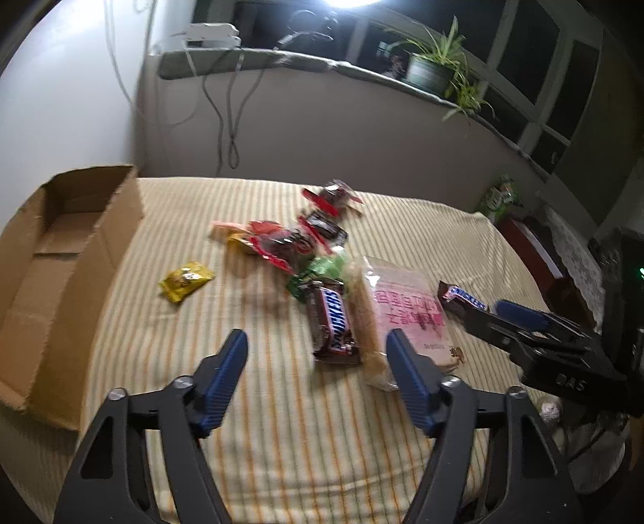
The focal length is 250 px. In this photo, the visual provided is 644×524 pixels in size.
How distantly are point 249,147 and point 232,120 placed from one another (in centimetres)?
8.9

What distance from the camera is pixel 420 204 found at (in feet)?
1.291

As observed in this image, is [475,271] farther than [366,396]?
Yes

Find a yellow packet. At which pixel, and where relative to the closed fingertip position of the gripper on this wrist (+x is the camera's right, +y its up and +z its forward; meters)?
(186, 280), offset (-0.111, 0.024, 0.059)

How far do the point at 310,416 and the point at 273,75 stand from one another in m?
0.627

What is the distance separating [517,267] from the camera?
1.119ft

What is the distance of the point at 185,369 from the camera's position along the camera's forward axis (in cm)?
14.9

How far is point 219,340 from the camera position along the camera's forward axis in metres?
0.173

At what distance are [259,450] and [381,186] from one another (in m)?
0.734

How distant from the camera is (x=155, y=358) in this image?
5.75 inches

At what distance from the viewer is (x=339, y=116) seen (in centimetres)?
54.2

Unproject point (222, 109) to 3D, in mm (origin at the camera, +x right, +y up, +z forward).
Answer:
(-232, 385, 483)

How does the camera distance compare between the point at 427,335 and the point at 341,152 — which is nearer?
the point at 427,335

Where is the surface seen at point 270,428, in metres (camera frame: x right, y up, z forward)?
(-0.031, -0.106, 0.137)

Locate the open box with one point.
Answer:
[52,258]

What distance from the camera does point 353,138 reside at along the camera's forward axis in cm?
59.2

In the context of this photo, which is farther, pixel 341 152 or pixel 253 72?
pixel 341 152

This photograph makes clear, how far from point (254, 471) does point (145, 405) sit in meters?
0.100

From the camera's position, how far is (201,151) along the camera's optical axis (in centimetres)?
55.4
